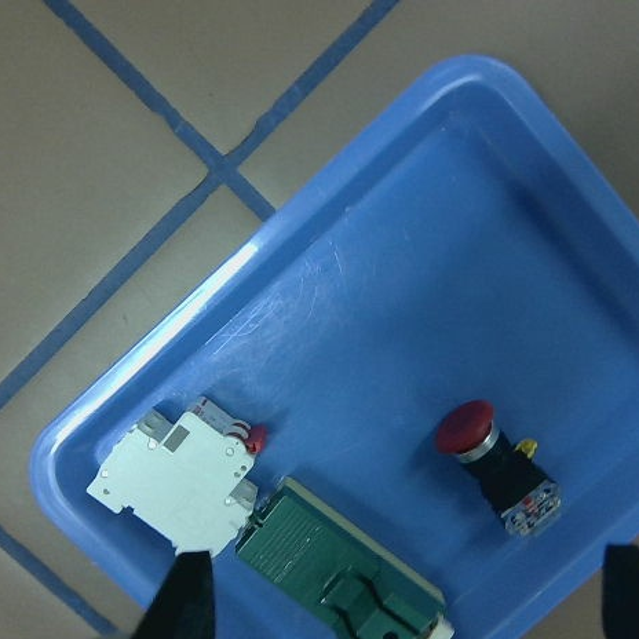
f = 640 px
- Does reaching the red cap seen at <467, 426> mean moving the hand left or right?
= right
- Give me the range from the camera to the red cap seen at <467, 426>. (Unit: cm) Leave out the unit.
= 34.3
